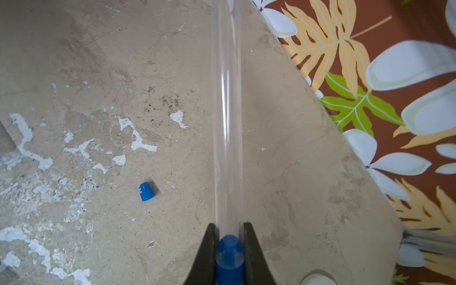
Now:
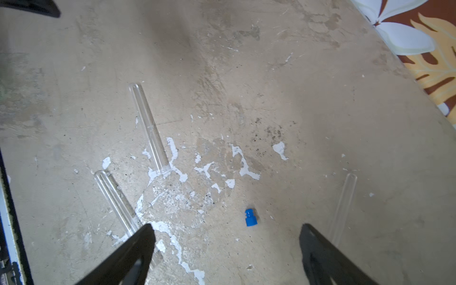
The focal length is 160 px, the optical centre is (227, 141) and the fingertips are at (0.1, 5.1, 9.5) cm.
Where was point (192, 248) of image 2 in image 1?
[68, 247]
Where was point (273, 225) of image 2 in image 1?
[175, 194]
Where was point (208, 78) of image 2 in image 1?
[78, 40]
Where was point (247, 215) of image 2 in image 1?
[142, 189]
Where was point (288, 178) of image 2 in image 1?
[189, 145]
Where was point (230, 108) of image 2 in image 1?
[113, 76]
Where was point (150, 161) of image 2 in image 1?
out of view
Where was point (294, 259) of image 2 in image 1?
[200, 221]
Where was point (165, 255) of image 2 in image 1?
[21, 269]
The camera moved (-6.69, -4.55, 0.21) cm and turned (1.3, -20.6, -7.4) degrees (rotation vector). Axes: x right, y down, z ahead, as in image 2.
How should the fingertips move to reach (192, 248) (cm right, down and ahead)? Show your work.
Same point in image 1: (68, 247)
Lens distortion: small
With the camera's turn undone = (68, 247) rotated by (-1.3, 20.6, 7.4) degrees = (145, 213)
Disparity in x = 145 - 192 = -47 px
Pixels from centre = 145 - 227 = -82 px
Depth = (focal length · move right - pixels from centre · move ahead) / disparity = (160 · (-6.69) - (-82) · 0.21) / (-47) = (-1070.4 - (-17.22)) / (-47) = -1053.18 / (-47) = 22.4 cm
Right of the camera ≈ -4.9 cm
Down from the camera ≈ 14.0 cm
From the fingertips = (right, down, depth) - fingertips = (-4.9, 14.0, 22.4) - (0.1, 5.1, 9.5) = (-5.0, 8.9, 12.9) cm
Between the fingers? no
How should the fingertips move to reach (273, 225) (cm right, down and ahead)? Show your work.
Same point in image 1: (175, 194)
Lens distortion: small
With the camera's turn undone = (175, 194) rotated by (-1.3, 20.6, 7.4) degrees = (228, 192)
Disparity in x = 228 - 273 = -45 px
Pixels from centre = 228 - 227 = 1 px
Depth = (focal length · move right - pixels from centre · move ahead) / disparity = (160 · (-6.69) - 1 · 0.21) / (-45) = (-1070.4 - 0.21) / (-45) = -1070.61 / (-45) = 23.8 cm
Right of the camera ≈ 6.8 cm
Down from the camera ≈ 11.5 cm
From the fingertips = (right, down, depth) - fingertips = (6.8, 11.5, 23.8) - (0.1, 5.1, 9.5) = (6.7, 6.4, 14.3) cm
Between the fingers? no
